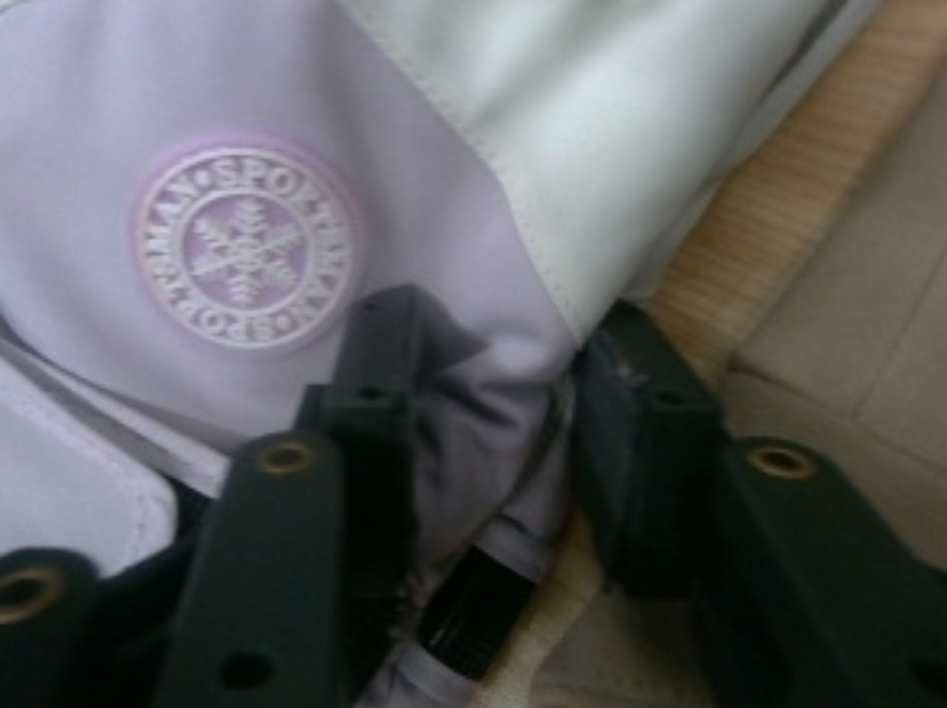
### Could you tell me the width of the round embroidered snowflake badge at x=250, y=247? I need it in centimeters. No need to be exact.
3 centimeters

